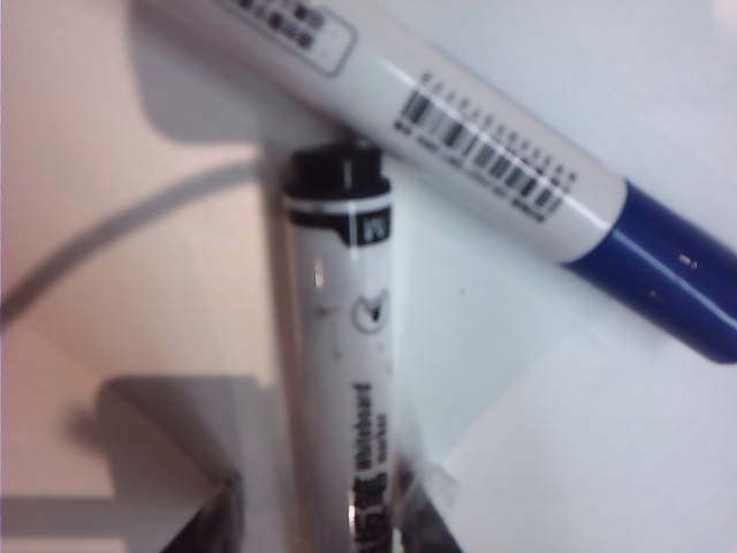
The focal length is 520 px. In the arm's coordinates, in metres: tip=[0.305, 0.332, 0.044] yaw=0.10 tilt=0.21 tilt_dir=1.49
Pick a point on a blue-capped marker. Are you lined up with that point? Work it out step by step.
Blue-capped marker: at (341, 54)
Where the gripper would land: (326, 478)
Error right in the picture ≈ 0.003 m
Error up in the picture ≈ 0.071 m
Picture right, in the arm's axes = (cos(yaw), sin(yaw)) = (cos(0.10), sin(0.10)) = (0.995, 0.100)
Picture up, in the arm's axes = (-sin(yaw), cos(yaw)) = (-0.100, 0.995)
Move = error right · picture right + error up · picture up = 0.003 · (0.995, 0.100) + 0.071 · (-0.100, 0.995) = (-0.004, 0.071) m
New position = tip + move = (0.305, 0.332) + (-0.004, 0.071) = (0.301, 0.403) m
Distance to move = √((-0.004)² + 0.071²) = 0.071 m
Lined up (within 0.02 m)? 0.071 ≥ 0.02, so no
